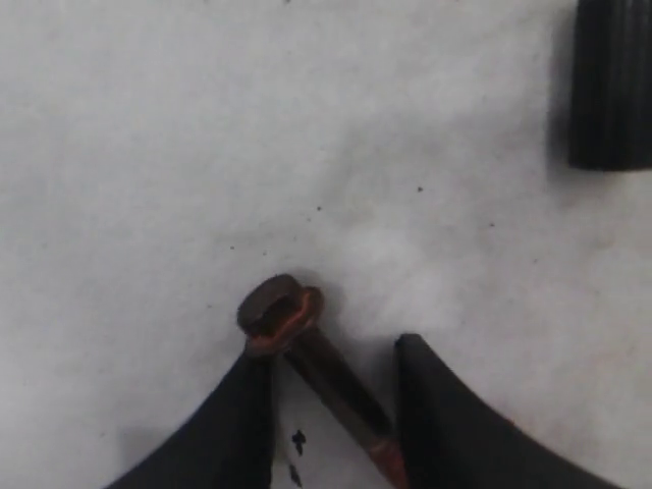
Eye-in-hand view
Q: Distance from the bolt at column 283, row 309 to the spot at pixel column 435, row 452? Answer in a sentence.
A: In the real scene, the spot at pixel column 435, row 452 and the bolt at column 283, row 309 are separated by 4.3 cm, point to point.
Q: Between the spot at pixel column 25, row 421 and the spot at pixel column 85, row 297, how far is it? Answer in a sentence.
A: In the real scene, the spot at pixel column 85, row 297 and the spot at pixel column 25, row 421 are separated by 4.2 cm, point to point.
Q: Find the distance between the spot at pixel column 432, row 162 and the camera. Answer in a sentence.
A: As far as I can tell, the spot at pixel column 432, row 162 is 11.4 cm from the camera.
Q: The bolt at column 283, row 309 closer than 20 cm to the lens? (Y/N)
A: Y
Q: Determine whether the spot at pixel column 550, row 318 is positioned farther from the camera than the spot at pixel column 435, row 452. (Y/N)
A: Y
